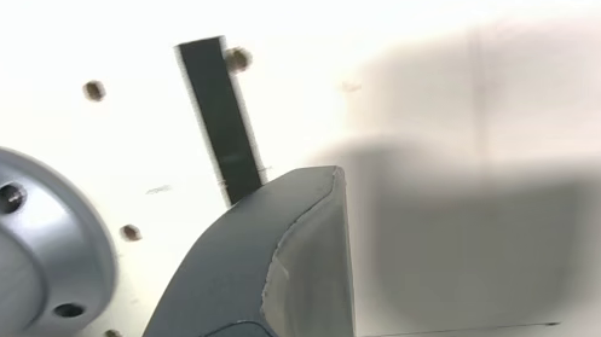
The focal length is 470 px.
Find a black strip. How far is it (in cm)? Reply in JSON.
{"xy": [212, 86], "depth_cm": 18.7}
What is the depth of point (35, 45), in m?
0.187
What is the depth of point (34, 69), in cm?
19.2
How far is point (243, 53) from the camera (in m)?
0.180
